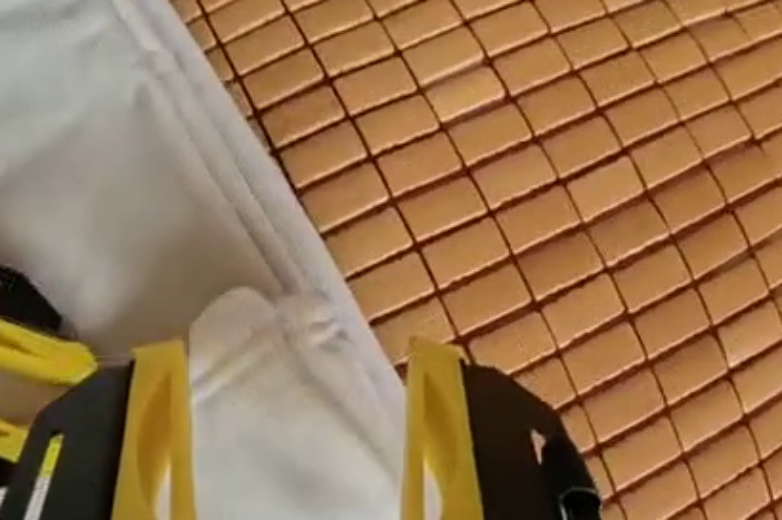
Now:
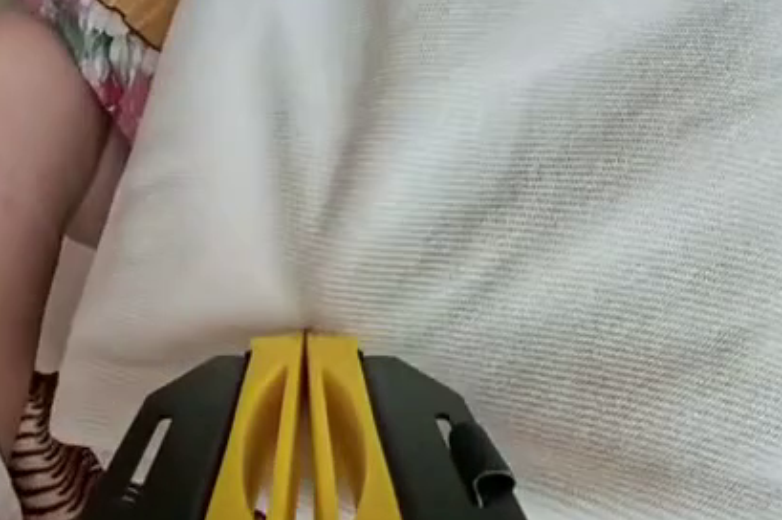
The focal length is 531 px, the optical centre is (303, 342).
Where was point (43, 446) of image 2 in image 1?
out of view
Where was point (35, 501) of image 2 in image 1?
out of view
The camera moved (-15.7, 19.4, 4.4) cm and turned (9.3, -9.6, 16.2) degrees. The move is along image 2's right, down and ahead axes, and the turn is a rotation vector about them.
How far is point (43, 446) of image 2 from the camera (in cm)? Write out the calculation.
Match in image 1: out of view, so can't triangulate
Depth by eye ≈ 34.1 cm
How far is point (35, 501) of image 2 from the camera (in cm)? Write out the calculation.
Match in image 1: out of view, so can't triangulate
Depth by eye ≈ 32.6 cm
